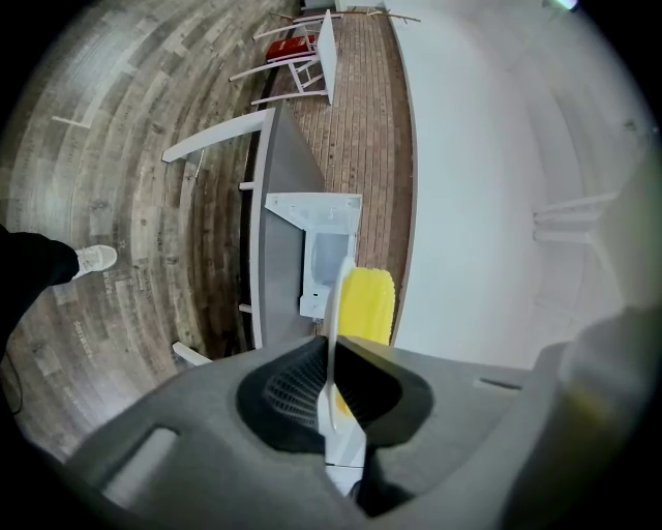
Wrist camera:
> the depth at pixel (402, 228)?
111.2 centimeters
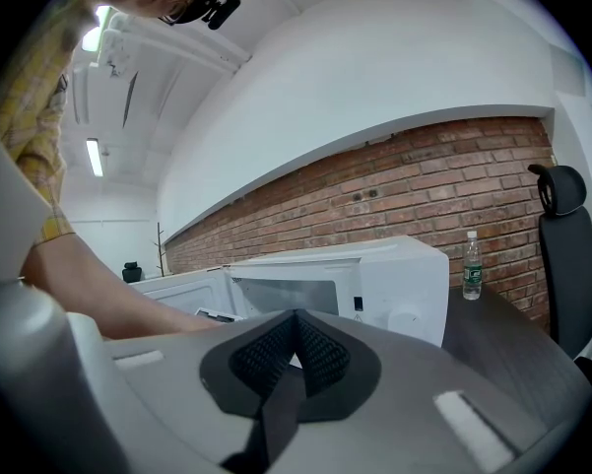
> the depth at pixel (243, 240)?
109.5 centimeters
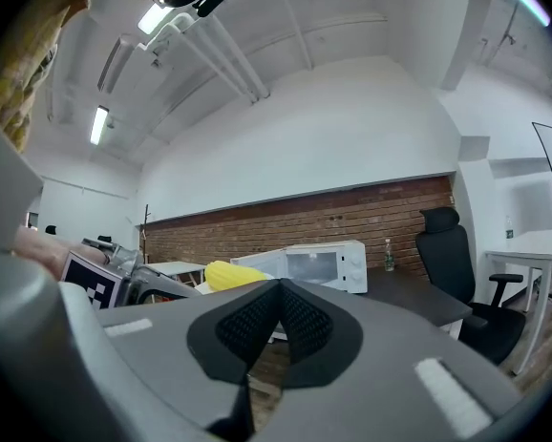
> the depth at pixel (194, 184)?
179.8 centimeters
